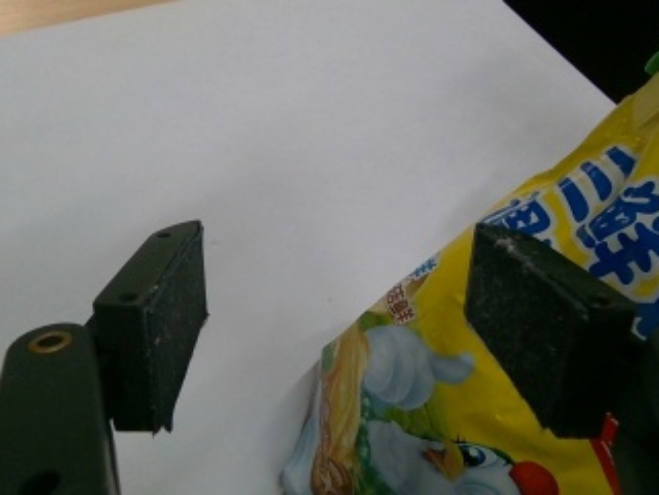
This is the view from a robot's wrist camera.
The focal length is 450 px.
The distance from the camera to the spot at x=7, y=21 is 24.9 centimetres.
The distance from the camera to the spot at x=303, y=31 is 34.8 centimetres.
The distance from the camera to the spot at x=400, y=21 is 42.0 centimetres.
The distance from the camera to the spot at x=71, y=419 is 5.2 centimetres.
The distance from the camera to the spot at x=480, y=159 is 36.7 centimetres.
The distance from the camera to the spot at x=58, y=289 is 17.9 centimetres.
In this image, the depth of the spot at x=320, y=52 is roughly 34.3 centimetres.
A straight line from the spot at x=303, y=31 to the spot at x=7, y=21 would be 20.1 centimetres long.
